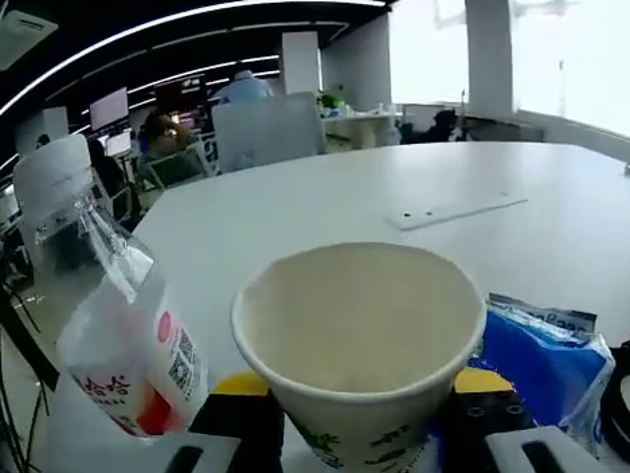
Query: Which is at less depth: the blue tissue pack at 527,359 or the thin white strip at 457,210?
Result: the blue tissue pack
Query: I want to know how far pixel 164,169 is from the camera.
Result: 72.3 inches
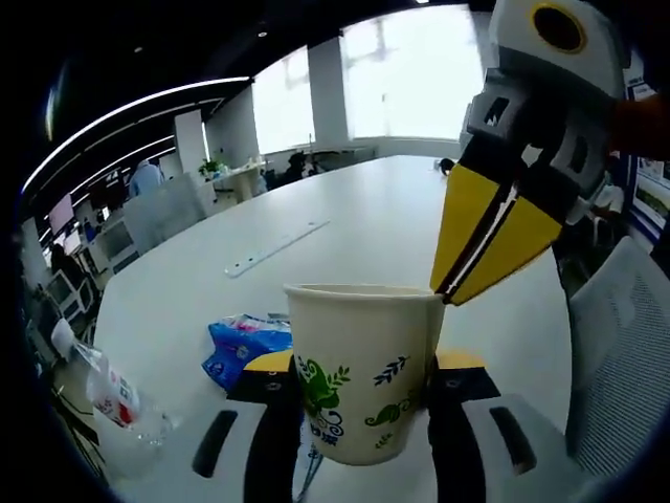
Query: Which is at less depth: the blue packet at 239,347 or the paper cup at 362,369?
Result: the paper cup
Query: I want to know how far the white table at 344,225 is from the camera.
Result: 21.6 inches
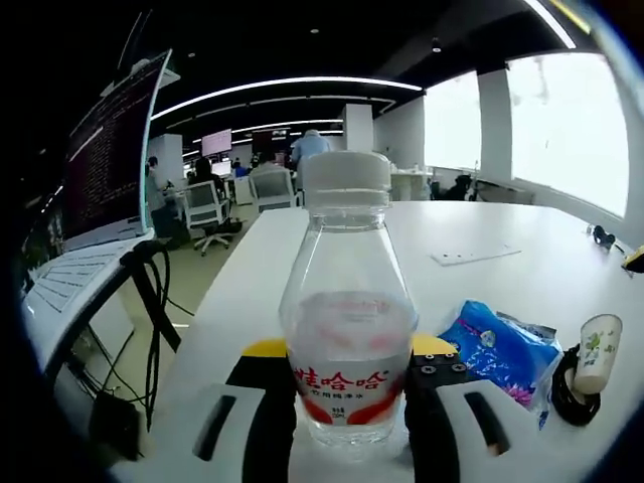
Query: Which is at less depth: the flat white strip at 475,256 or pixel 377,397?
Result: pixel 377,397
Query: I want to know how far pixel 441,222 is from the camera.
Result: 25.3 inches
